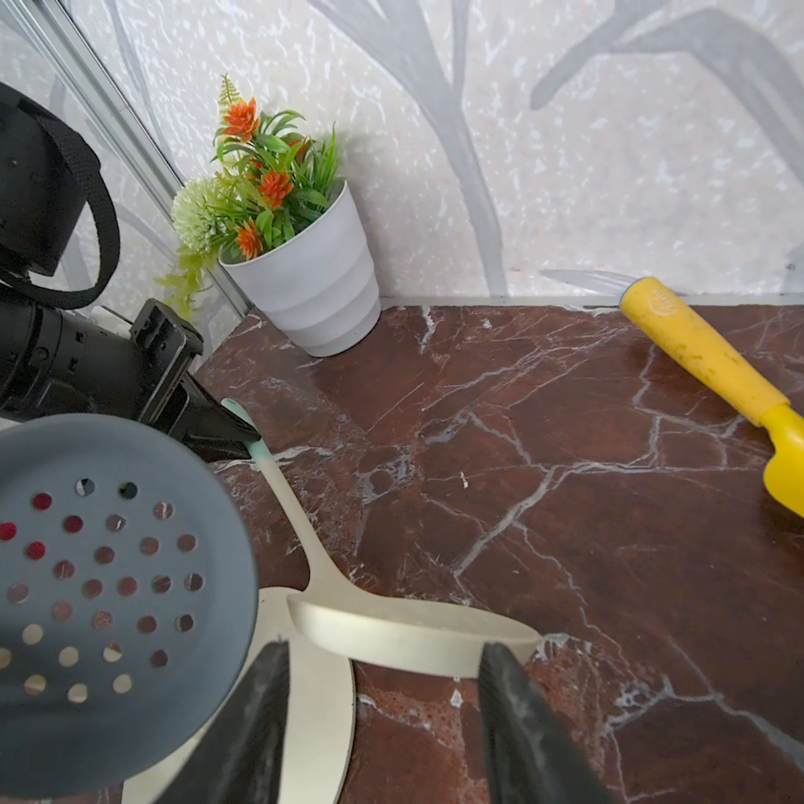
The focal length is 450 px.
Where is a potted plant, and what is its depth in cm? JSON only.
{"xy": [266, 216], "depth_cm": 34.1}
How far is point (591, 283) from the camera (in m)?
0.358
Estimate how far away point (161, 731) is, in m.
0.139
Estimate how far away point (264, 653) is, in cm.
8.8
